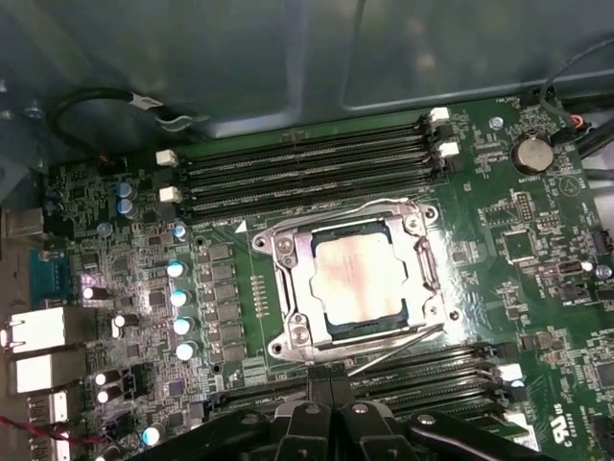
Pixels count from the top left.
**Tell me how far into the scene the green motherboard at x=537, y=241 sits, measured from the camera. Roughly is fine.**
About 21 cm.

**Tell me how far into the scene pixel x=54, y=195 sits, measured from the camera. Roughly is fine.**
About 20 cm.

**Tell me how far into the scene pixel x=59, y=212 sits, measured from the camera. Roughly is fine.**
About 20 cm.

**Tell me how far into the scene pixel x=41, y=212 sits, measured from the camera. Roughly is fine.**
About 18 cm.

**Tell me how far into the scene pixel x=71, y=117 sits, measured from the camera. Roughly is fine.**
About 17 cm.

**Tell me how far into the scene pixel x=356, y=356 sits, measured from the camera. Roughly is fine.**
About 19 cm.

